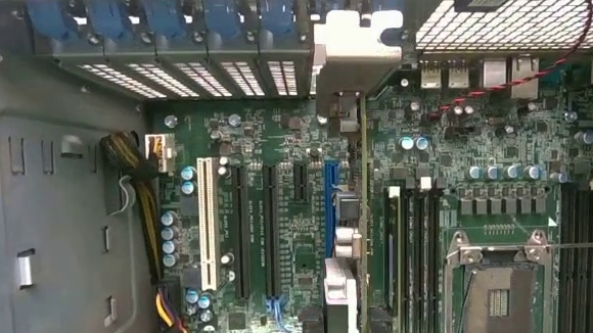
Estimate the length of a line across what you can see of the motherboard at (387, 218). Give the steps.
Actual span ≈ 27.2 cm
Opposite edges: (162, 214), (563, 222)
Span in the image = sqrt((563 - 162)^2 + (222 - 214)^2) = 401 px
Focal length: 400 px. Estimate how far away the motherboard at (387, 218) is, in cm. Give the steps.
Distance from the camera = focal length * actual span / span in the image = 400 * 27.2 / 401 = 27.1 cm
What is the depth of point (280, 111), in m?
0.266
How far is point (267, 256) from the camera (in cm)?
26.8
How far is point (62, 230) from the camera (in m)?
0.173
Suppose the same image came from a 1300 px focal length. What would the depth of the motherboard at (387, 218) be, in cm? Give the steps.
Distance from the camera = focal length * actual span / span in the image = 1300 * 27.2 / 401 = 88.2 cm
